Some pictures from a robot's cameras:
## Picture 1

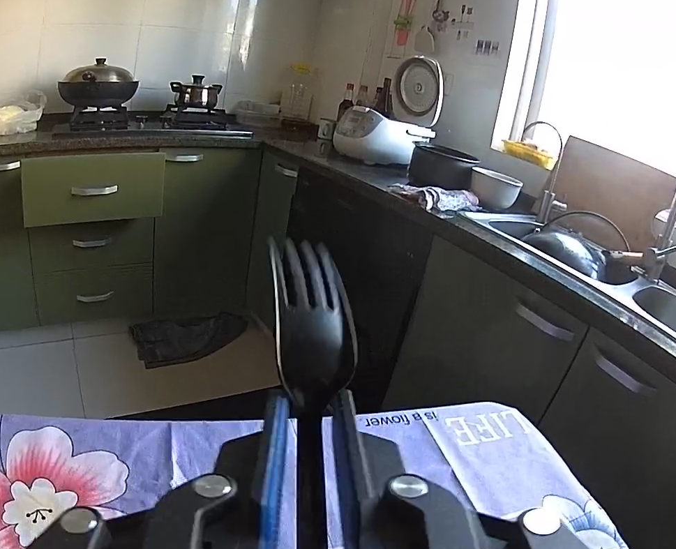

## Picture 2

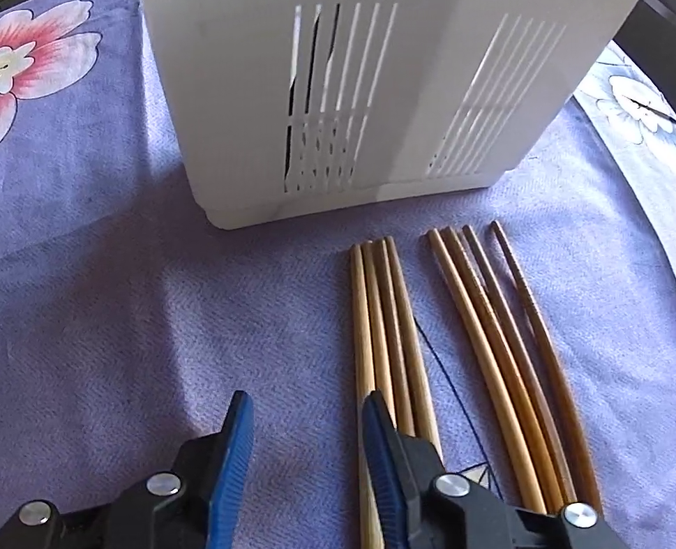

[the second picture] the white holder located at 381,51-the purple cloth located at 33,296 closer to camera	the white holder
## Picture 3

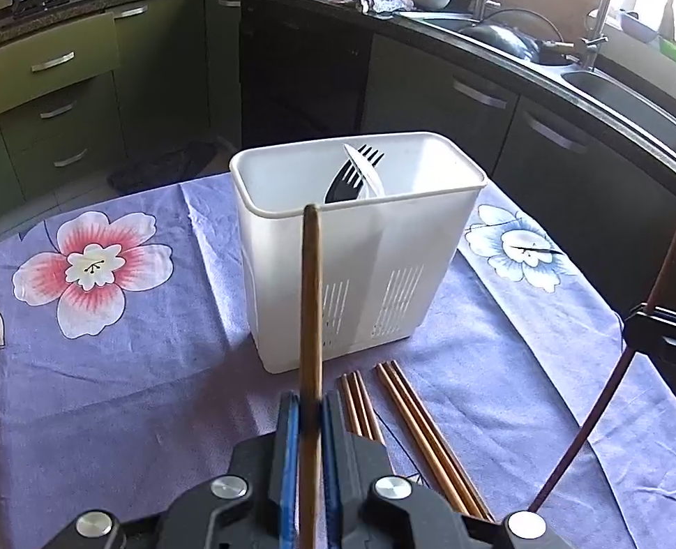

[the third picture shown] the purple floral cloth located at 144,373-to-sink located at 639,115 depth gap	22.0 inches
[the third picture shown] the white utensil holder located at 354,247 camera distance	9.3 inches
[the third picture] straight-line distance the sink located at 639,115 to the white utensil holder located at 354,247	42.6 inches
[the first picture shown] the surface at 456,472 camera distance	14.0 inches
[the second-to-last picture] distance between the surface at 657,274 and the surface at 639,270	0.6 inches
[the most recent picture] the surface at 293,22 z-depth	42.9 inches
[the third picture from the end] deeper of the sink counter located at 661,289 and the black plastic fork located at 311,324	the sink counter
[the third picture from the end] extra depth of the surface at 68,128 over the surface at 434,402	12.8 inches
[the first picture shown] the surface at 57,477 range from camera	10.1 inches
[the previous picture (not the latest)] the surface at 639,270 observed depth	7.2 inches
